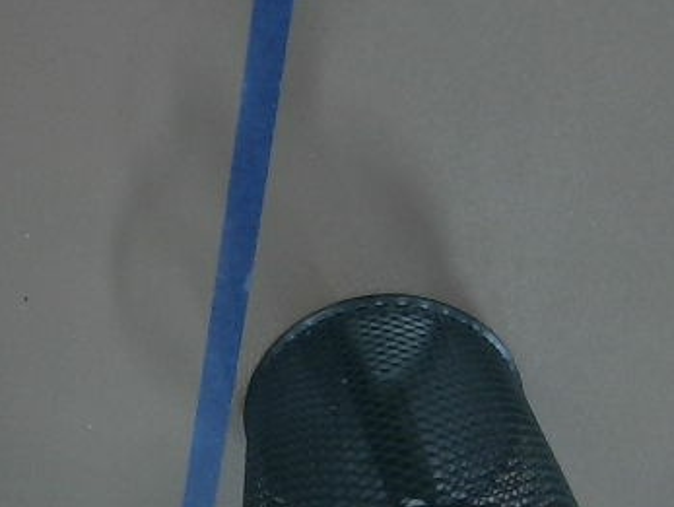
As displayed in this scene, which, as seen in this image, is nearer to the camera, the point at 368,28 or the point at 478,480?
the point at 478,480

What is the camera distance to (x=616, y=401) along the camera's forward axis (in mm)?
276

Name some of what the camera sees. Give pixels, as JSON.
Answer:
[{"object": "black mesh cup", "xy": [418, 449]}]

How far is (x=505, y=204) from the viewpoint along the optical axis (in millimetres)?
248

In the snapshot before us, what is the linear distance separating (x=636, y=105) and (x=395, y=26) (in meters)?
0.067

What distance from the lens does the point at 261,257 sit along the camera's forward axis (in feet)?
0.817

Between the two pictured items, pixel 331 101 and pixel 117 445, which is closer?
pixel 331 101

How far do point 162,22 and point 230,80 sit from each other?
0.074 ft

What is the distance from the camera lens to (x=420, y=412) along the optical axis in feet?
0.705

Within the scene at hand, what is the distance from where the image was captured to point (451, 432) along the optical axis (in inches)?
8.29

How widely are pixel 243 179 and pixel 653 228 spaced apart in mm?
112

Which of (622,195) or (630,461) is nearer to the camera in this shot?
(622,195)

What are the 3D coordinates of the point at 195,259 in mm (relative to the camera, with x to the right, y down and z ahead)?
(-39, 2, 247)

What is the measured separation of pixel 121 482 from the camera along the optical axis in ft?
0.908

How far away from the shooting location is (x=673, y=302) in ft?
0.865

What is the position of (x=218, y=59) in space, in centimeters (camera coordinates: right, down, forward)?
(-3.0, -4.9, 22.5)

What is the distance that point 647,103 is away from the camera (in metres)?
0.239

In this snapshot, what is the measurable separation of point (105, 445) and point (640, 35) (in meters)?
0.188
